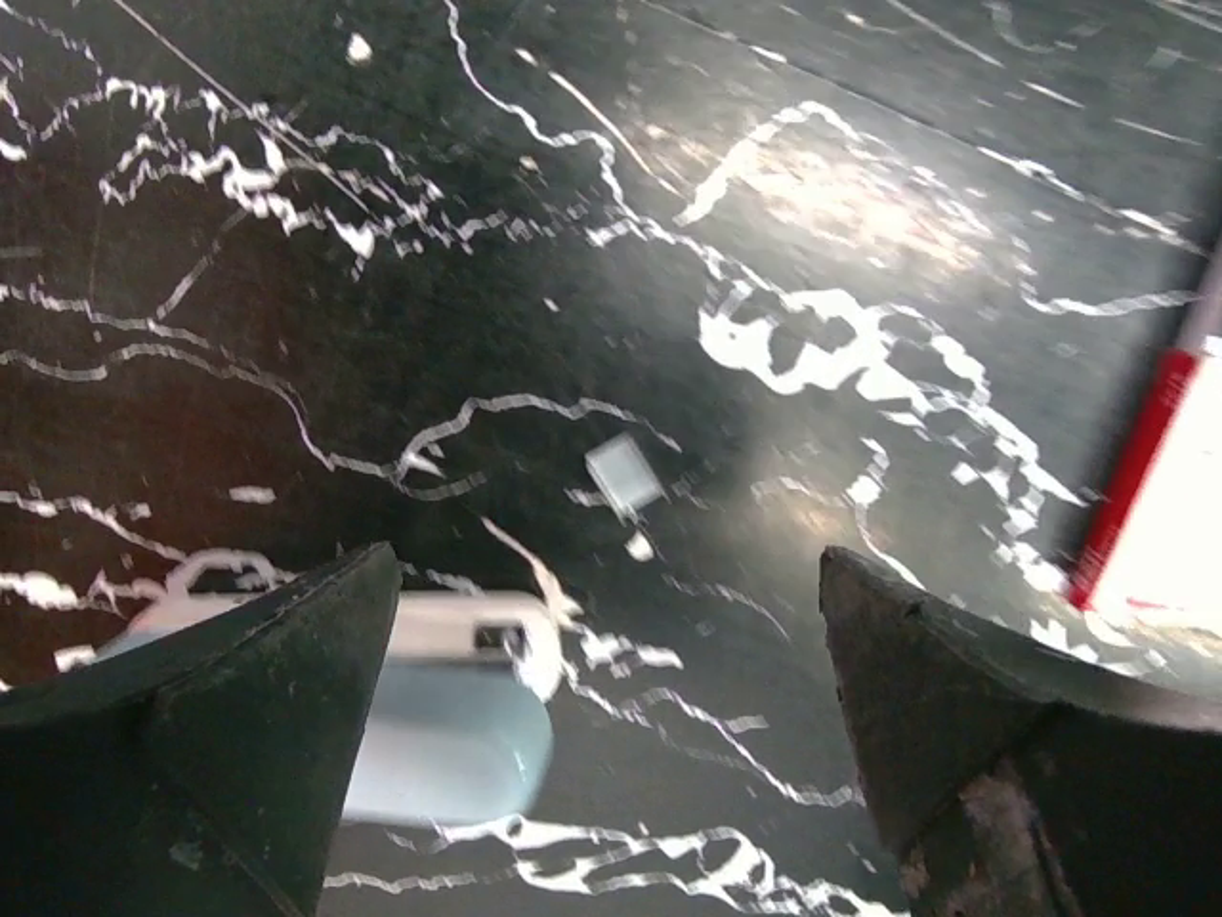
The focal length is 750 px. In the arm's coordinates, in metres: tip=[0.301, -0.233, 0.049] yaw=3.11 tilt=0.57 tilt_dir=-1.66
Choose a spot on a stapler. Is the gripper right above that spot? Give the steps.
Stapler: at (449, 698)
Going straight down, the gripper lands at: (600, 501)
Offset right in the image ~ -0.031 m
Offset up in the image ~ -0.027 m
Image right, in the arm's axes = (cos(yaw), sin(yaw)) = (cos(3.11), sin(3.11)) = (-1.000, 0.032)
Image up, in the arm's axes = (-sin(yaw), cos(yaw)) = (-0.032, -1.000)
Move = offset right * image right + offset up * image up = -0.031 * (-1.000, 0.032) + (-0.027) * (-0.032, -1.000) = (0.032, 0.026) m
New position = tip + move = (0.301, -0.233) + (0.032, 0.026) = (0.333, -0.207) m
Length of the move = sqrt(0.032**2 + 0.026**2) = 0.041 m
Lined up (within 0.02 m)? 0.041 >= 0.02, so no
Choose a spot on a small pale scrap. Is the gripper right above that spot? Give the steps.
Small pale scrap: at (621, 472)
Going straight down, the gripper lands at: (600, 501)
Offset right in the image ~ 0.005 m
Offset up in the image ~ 0.007 m
Image right, in the arm's axes = (cos(yaw), sin(yaw)) = (cos(3.11), sin(3.11)) = (-1.000, 0.032)
Image up, in the arm's axes = (-sin(yaw), cos(yaw)) = (-0.032, -1.000)
Move = offset right * image right + offset up * image up = 0.005 * (-1.000, 0.032) + 0.007 * (-0.032, -1.000) = (-0.005, -0.007) m
New position = tip + move = (0.301, -0.233) + (-0.005, -0.007) = (0.296, -0.240) m
Length of the move = sqrt((-0.005)**2 + (-0.007)**2) = 0.009 m
Lined up (within 0.02 m)? 0.009 < 0.02, so yes
